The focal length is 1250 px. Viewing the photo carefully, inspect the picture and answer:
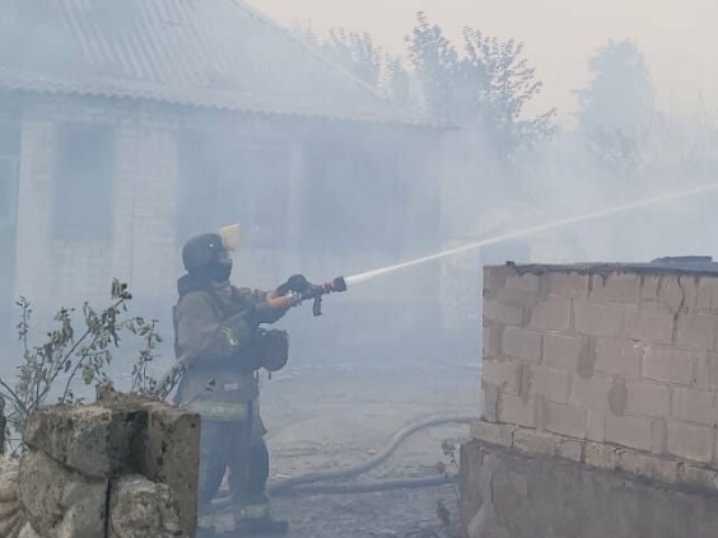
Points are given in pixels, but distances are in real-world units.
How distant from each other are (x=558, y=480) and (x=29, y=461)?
5485mm

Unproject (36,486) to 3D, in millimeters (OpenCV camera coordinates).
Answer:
(-581, 395, 2379)

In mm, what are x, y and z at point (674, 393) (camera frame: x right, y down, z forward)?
(1733, 689, 6765)

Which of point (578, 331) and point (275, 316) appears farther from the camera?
point (275, 316)

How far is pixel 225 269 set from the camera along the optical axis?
10.0 metres

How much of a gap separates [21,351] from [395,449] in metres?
9.31

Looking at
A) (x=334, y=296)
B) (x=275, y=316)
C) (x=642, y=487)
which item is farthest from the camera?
(x=334, y=296)

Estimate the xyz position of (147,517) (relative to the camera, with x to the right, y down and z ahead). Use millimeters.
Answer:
(-358, 424, 2219)

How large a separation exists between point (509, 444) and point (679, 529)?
137cm

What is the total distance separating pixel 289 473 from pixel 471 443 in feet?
11.3

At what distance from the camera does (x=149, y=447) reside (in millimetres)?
2353

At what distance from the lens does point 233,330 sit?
31.2 feet

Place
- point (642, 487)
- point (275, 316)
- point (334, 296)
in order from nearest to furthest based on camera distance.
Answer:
point (642, 487) < point (275, 316) < point (334, 296)

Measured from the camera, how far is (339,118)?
21366mm

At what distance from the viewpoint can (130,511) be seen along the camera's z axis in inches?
87.6

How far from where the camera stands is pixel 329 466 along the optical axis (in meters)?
11.6

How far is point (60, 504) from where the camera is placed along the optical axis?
2306mm

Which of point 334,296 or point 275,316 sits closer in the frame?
point 275,316

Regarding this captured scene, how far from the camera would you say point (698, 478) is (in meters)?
6.63

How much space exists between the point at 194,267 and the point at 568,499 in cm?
377

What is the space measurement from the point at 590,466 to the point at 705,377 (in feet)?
3.34

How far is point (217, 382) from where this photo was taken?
946 centimetres
